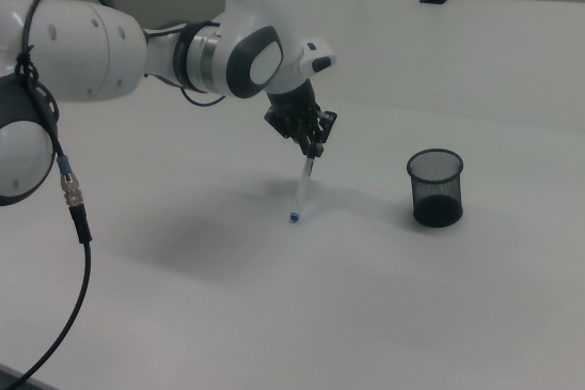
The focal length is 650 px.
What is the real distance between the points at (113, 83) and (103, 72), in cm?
2.0
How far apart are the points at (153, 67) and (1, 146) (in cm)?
37.5
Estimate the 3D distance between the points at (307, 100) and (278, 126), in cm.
10.5
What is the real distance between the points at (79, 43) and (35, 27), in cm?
4.4
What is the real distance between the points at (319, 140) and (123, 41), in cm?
48.1
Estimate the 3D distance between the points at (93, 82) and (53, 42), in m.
0.06
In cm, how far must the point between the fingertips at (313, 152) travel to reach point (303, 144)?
2.5
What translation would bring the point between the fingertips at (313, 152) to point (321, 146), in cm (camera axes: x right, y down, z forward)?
1.6, -1.0, -2.5
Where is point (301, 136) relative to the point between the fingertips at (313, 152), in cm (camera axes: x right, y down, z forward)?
-2.0, -2.9, -2.2
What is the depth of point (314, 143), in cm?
112.8
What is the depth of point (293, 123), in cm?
110.7
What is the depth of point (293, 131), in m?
1.12
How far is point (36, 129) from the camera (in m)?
0.57
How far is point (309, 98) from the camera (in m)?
1.05
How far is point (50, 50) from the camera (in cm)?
62.4
